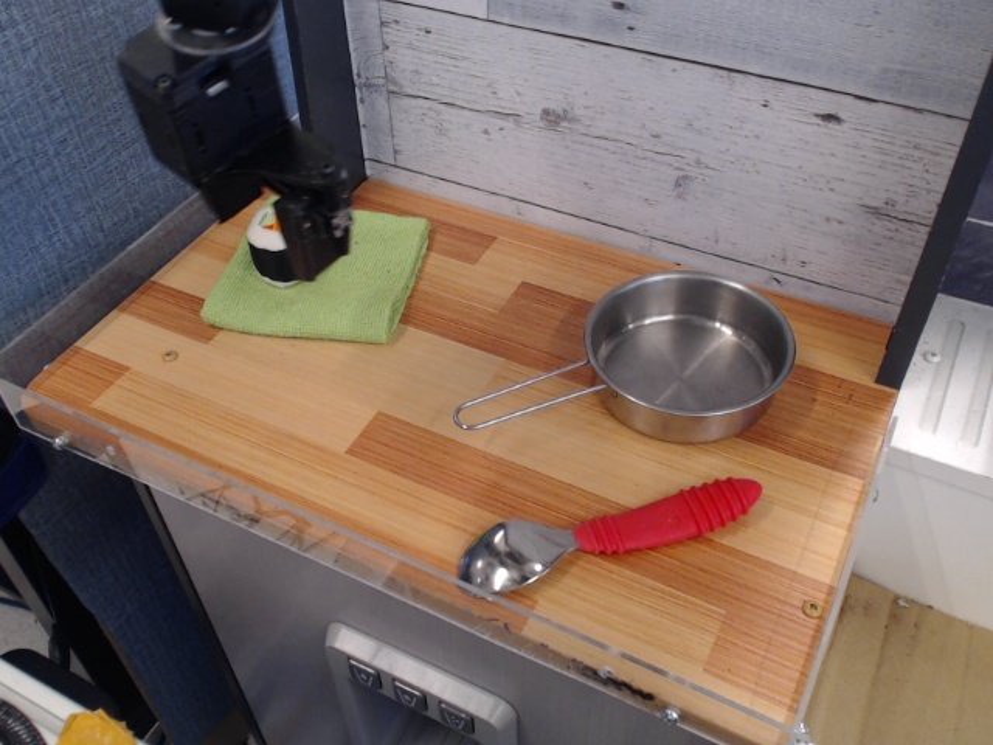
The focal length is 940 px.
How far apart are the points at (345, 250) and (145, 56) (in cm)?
11.4
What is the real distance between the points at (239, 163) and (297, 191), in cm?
2.3
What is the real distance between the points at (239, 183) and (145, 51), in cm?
10.3
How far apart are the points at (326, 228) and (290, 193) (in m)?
0.019
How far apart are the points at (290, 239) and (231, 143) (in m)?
0.044
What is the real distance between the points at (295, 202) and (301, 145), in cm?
2.1
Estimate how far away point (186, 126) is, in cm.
32.5
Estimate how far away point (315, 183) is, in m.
0.343
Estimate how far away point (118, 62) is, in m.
0.320
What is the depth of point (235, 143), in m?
0.346
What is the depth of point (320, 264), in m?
0.399
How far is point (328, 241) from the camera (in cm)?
39.5
